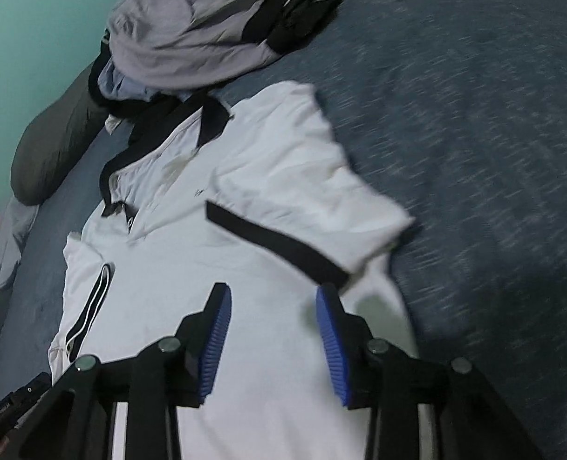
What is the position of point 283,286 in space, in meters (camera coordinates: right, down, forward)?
(0.000, 0.037, 0.186)

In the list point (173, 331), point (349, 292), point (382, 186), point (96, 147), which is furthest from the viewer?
point (96, 147)

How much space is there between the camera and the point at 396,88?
21.7 cm

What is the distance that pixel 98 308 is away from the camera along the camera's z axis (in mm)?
299

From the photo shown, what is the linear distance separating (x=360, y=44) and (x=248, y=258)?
0.907 feet

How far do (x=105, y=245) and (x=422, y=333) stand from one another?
15.47 inches

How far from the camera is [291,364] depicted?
6.24 inches

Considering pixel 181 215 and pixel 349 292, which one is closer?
pixel 349 292

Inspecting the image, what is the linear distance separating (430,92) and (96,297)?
0.433 metres

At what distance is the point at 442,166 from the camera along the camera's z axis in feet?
0.562

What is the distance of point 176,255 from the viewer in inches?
10.18

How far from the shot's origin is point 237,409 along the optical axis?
0.159 metres

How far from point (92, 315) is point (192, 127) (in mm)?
296

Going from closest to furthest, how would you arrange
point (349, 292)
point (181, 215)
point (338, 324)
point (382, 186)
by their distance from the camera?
point (338, 324) < point (349, 292) < point (382, 186) < point (181, 215)

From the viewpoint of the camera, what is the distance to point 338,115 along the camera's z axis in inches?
9.31

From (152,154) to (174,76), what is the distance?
15.1cm

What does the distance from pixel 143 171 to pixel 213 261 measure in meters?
0.263

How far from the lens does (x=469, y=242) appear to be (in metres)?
0.143

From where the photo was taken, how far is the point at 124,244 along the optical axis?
1.053 ft

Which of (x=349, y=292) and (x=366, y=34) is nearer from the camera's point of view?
(x=349, y=292)

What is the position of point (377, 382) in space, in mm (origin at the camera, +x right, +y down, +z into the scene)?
(26, 41, 67)

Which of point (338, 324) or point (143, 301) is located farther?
point (143, 301)

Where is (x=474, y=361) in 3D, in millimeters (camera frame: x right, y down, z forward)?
(101, 70, 114)
